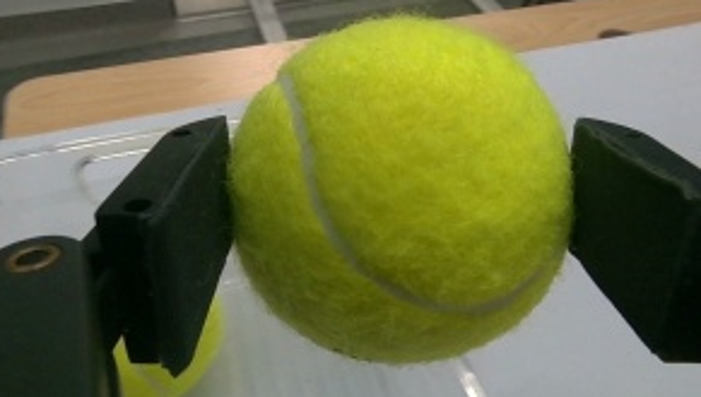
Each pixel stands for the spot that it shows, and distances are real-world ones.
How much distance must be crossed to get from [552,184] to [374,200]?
0.036 metres

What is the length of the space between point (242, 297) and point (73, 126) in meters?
0.215

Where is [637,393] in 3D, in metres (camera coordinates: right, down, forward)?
(0.137, 0.093, 0.243)

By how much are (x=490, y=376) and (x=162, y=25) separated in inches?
66.12

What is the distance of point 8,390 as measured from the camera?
0.176ft

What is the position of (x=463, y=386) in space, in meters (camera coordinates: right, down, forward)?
(0.052, 0.087, 0.239)

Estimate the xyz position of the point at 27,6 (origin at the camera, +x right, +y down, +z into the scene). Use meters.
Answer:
(-0.954, -0.570, 1.556)

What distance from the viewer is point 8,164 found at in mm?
228

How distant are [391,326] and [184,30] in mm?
1734

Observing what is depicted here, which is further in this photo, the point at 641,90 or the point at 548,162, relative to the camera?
the point at 641,90

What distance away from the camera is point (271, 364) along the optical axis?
24.6cm

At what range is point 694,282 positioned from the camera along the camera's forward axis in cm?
7.7

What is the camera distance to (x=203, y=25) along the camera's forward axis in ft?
5.492

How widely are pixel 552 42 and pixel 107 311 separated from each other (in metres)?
0.517

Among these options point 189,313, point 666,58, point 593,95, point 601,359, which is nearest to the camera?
point 189,313

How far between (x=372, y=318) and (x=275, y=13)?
1.778 meters

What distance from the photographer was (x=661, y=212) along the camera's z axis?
0.268 ft

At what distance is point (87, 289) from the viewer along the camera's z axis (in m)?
0.068

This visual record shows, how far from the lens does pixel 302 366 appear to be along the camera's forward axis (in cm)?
24.6

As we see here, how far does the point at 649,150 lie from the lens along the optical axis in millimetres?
92

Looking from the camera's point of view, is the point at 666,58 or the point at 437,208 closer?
the point at 437,208

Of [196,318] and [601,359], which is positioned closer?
[196,318]

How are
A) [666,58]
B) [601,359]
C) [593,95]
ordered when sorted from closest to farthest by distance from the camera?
[601,359]
[593,95]
[666,58]
